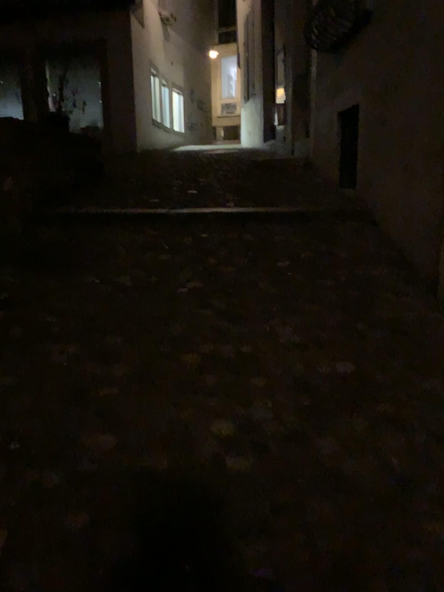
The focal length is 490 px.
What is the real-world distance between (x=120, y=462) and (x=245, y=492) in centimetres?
43

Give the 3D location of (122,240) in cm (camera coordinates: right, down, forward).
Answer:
(-74, -37, 370)

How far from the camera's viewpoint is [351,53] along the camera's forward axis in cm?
451

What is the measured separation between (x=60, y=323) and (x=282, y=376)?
116cm

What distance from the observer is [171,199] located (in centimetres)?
473

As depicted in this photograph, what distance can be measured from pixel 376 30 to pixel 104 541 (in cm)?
393

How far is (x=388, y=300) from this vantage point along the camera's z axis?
2.70m

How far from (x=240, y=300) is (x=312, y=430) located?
108 centimetres

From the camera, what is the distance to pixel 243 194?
192 inches

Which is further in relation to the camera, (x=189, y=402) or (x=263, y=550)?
(x=189, y=402)

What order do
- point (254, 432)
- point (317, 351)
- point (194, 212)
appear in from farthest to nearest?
point (194, 212), point (317, 351), point (254, 432)

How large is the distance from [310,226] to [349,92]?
1.57 meters

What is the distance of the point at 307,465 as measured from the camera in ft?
5.45

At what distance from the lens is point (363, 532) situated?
55.9 inches

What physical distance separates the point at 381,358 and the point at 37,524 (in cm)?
151

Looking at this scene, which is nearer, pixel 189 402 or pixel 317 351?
pixel 189 402

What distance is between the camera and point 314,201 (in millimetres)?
4602

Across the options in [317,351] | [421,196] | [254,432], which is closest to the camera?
[254,432]

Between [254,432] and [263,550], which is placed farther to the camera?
[254,432]

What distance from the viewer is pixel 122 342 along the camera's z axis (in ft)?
7.69

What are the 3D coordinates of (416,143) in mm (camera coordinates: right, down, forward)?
(1165, -872, 2943)

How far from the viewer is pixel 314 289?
288 centimetres

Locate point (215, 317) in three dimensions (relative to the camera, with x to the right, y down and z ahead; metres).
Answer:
(-0.03, 0.14, 2.60)
